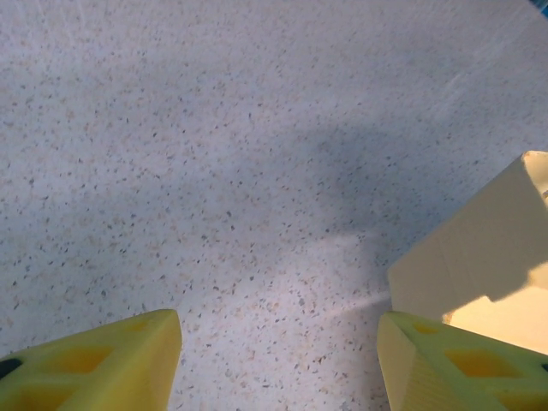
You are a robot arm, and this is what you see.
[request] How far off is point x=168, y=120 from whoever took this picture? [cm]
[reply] Point x=168, y=120 sits about 28.2 centimeters away.
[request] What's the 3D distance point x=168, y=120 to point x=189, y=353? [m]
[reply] My estimate is 0.184 meters.
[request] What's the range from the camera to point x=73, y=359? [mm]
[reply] That's 70 millimeters.
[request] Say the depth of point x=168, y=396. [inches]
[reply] About 3.4 inches.
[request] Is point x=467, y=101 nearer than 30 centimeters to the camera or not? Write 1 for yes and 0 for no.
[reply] 0
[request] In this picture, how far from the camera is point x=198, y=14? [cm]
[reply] Its depth is about 35.7 centimeters.
